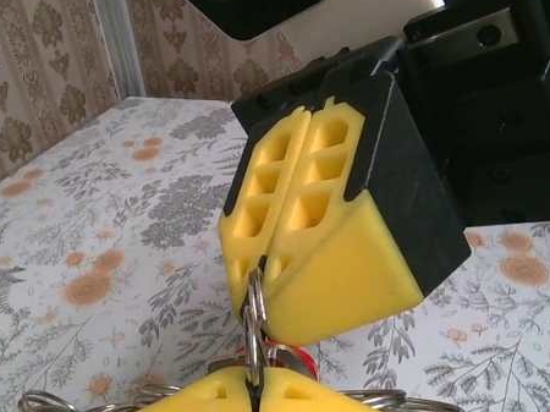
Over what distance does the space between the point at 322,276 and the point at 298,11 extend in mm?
84

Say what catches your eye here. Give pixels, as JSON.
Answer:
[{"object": "keys", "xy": [296, 355]}, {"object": "keyring", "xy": [248, 317]}]

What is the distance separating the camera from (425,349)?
0.364 m

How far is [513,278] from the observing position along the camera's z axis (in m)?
0.422

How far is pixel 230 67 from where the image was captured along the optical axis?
2.845ft

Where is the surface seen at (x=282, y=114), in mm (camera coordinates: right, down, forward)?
(2, -29, 152)

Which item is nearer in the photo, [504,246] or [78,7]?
[504,246]

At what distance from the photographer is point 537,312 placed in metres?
0.388

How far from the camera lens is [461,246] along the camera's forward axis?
0.450 ft

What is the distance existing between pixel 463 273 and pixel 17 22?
699 mm

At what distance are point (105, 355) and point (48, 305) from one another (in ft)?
0.313

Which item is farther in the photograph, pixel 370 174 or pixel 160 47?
pixel 160 47

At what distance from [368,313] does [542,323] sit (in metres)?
0.328

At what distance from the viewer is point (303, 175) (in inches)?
4.92

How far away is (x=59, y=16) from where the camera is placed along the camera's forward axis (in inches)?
30.25

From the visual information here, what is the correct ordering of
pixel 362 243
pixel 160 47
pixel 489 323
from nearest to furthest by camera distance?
1. pixel 362 243
2. pixel 489 323
3. pixel 160 47

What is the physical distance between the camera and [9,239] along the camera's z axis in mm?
525

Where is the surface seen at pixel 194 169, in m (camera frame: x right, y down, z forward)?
(-0.107, -0.049, 0.634)
